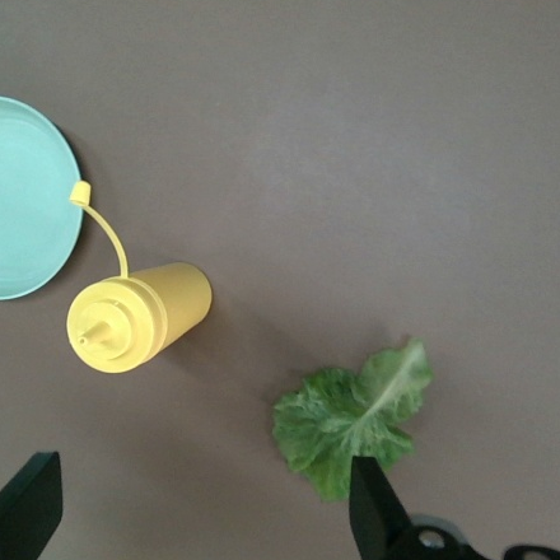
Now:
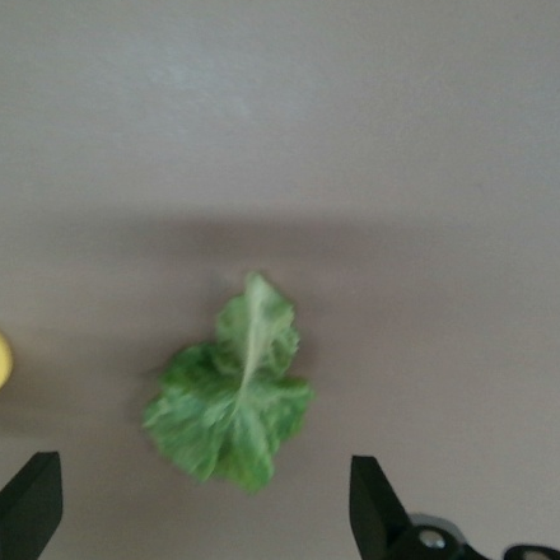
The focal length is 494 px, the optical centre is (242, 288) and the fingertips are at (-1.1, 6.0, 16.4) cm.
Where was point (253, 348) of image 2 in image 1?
[389, 392]
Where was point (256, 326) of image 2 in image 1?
[400, 377]
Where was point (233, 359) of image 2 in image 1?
[367, 393]
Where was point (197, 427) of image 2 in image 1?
[312, 428]
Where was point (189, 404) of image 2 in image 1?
[317, 407]
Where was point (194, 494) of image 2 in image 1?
[279, 479]
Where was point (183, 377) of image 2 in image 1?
[322, 387]
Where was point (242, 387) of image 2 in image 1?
[363, 416]
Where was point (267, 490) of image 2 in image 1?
[338, 506]
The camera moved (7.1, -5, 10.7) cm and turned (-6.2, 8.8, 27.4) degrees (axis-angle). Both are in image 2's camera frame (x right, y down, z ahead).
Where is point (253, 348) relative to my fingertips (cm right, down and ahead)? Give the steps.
Match in image 1: (389, 392)
Lens distortion: small
Without the rotation = (389, 392) rotated by (6.2, -8.8, -27.4) degrees = (328, 278)
Disparity in x = 328 - 253 = 75 px
Pixels from centre = 328 - 242 = 86 px
Depth = (focal length * move right - pixels from centre * move ahead) / disparity = (494 * 7.1 - 86 * 10.7) / 75 = (3507.4 - 920.2) / 75 = 2587.2 / 75 = 34.5 cm
Right of the camera = (x - centre x) * depth / focal length = (253 - 242) * 34.5 / 494 = 0.8 cm
Down from the camera = (y - centre y) * depth / focal length = (348 - 288) * 34.5 / 494 = 4.2 cm
Offset = (right, down, depth) - fingertips = (0.8, 4.2, 34.5) - (-1.1, 6.0, 16.4) = (1.9, -1.8, 18.1) cm
If I closed now, would that point be between the fingertips? no
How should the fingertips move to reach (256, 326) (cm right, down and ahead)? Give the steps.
Match in image 1: (400, 377)
Lens distortion: small
Without the rotation = (400, 377) rotated by (6.2, -8.8, -27.4) degrees = (331, 261)
Disparity in x = 331 - 256 = 75 px
Pixels from centre = 331 - 242 = 89 px
Depth = (focal length * move right - pixels from centre * move ahead) / disparity = (494 * 7.1 - 89 * 10.7) / 75 = (3507.4 - 952.3) / 75 = 2555.1 / 75 = 34.1 cm
Right of the camera = (x - centre x) * depth / focal length = (256 - 242) * 34.1 / 494 = 1.0 cm
Down from the camera = (y - centre y) * depth / focal length = (326 - 288) * 34.1 / 494 = 2.6 cm
Offset = (right, down, depth) - fingertips = (1.0, 2.6, 34.1) - (-1.1, 6.0, 16.4) = (2.1, -3.4, 17.7) cm
If I closed now, would that point be between the fingertips? no
